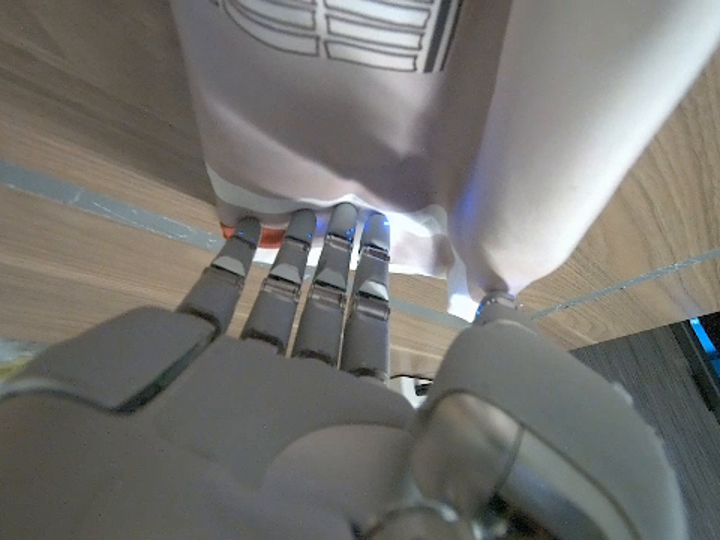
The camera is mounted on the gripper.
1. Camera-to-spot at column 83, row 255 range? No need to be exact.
Looks like 22 centimetres.
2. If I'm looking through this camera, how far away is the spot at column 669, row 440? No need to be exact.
Depth: 135 centimetres.
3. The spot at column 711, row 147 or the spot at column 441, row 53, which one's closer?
I'd say the spot at column 441, row 53.
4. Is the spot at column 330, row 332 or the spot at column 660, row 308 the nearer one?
The spot at column 330, row 332 is nearer.
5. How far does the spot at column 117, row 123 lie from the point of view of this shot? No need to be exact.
I'd estimate 14 centimetres.
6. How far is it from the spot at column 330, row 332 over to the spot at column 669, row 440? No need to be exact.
I get 185 centimetres.
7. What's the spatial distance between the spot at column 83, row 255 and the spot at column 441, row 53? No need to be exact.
24 centimetres or so.
